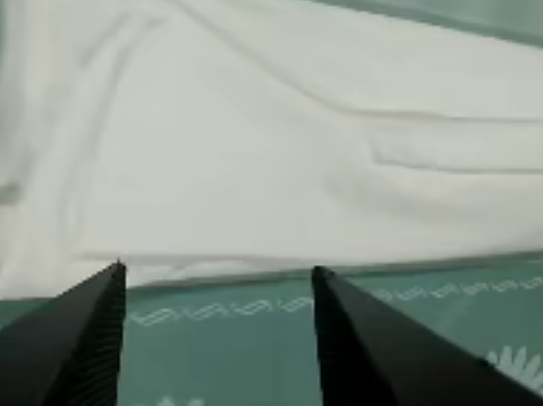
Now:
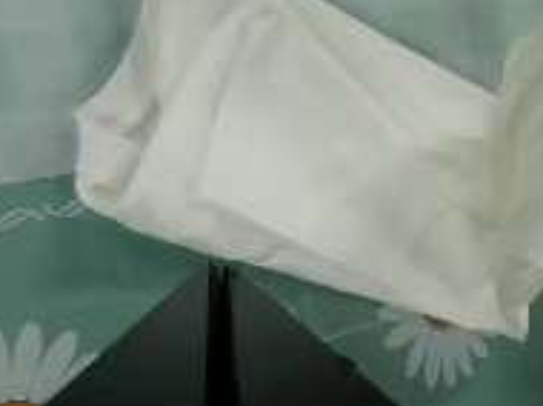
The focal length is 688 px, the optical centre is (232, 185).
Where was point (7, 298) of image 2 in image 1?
[210, 379]
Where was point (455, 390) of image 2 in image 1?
out of view
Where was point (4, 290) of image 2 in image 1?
[209, 371]
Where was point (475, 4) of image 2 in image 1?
out of view
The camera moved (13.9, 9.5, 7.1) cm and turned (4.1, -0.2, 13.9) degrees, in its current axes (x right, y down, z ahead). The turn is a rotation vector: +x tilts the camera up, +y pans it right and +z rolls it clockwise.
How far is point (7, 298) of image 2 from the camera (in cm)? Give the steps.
Match in image 1: (210, 379)
Lens distortion: small
With the camera's turn undone = (210, 379) rotated by (-4.1, 0.2, -13.9) degrees = (266, 432)
Parallax in x = 266 − 7 = 259 px
Pixels from centre = 266 − 232 = 34 px
Depth = (focal length × move right − pixels from centre × move ahead) ÷ parallax = (688 × 13.9 − 34 × 7.1) ÷ 259 = (9563.2 − 241.4) ÷ 259 = 9321.8 ÷ 259 = 36.0 cm
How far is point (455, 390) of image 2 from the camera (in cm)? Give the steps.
Match in image 1: out of view, so can't triangulate
Estimated depth ≈ 50.2 cm
